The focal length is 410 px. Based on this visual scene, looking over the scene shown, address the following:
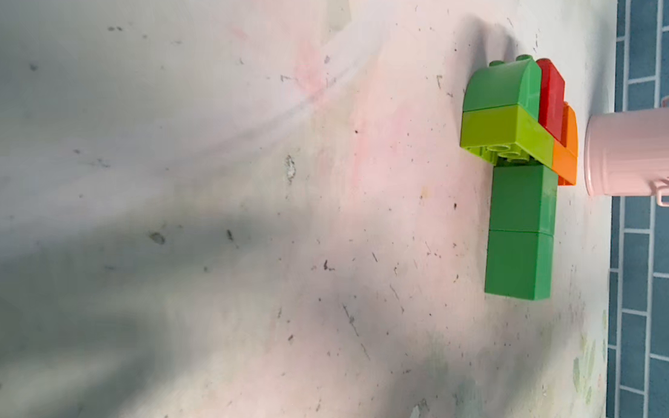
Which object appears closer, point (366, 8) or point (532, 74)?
point (366, 8)

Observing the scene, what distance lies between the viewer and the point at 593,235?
1.612 ft

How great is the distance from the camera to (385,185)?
17.8 centimetres

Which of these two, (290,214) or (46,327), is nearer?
(46,327)

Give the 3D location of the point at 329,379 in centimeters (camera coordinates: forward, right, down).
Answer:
(15.6, -0.1, 6.1)

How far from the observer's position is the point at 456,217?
225 mm

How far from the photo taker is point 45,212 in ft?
0.308

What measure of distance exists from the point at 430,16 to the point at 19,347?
19.5 centimetres

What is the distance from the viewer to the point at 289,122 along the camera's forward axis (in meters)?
0.139

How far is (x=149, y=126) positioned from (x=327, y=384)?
104mm

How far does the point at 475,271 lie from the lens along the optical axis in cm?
24.4

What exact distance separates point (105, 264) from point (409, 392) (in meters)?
0.149

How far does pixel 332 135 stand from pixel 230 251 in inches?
2.20

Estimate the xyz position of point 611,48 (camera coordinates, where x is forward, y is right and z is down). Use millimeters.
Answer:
(534, 389, -208)

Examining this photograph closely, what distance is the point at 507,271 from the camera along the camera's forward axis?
9.65 inches

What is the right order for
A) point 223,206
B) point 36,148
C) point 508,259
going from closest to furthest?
point 36,148 < point 223,206 < point 508,259

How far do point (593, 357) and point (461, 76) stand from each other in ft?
1.593

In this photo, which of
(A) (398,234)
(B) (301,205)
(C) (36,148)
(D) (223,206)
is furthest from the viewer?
(A) (398,234)

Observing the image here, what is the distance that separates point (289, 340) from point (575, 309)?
420mm

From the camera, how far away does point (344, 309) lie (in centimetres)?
16.1

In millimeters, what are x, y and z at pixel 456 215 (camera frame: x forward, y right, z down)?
(225, 70, 4)

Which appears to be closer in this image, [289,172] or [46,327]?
[46,327]

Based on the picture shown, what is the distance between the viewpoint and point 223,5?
122 mm
